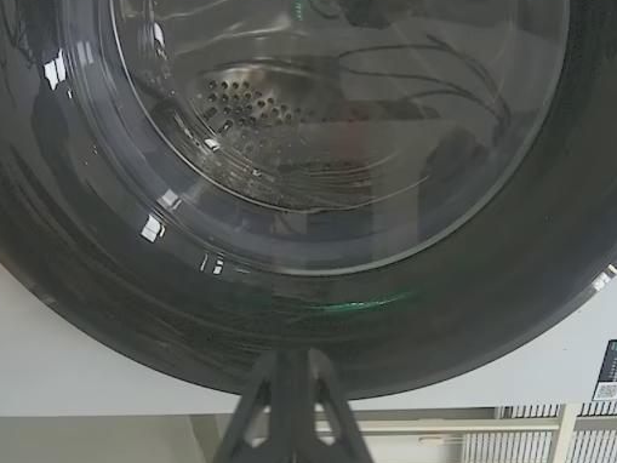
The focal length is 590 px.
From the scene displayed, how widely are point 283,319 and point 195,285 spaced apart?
0.249 ft

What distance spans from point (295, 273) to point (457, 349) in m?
0.140

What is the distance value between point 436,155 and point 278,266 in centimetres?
14.8

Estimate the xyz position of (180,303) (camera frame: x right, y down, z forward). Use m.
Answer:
(-0.104, 0.059, 0.470)

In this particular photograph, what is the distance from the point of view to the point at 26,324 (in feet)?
1.556

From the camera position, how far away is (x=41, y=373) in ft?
1.607

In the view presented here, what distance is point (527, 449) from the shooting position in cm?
172.5

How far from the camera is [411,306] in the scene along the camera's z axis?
0.452m

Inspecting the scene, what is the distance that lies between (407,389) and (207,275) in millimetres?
185

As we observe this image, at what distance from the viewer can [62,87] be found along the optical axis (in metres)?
0.427

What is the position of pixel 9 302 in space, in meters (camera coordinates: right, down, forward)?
(-0.245, 0.057, 0.468)

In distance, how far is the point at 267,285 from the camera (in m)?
0.476

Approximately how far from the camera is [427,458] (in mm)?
1802

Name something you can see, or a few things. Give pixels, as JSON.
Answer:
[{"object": "door", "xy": [0, 150]}]

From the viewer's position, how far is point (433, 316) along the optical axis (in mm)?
442
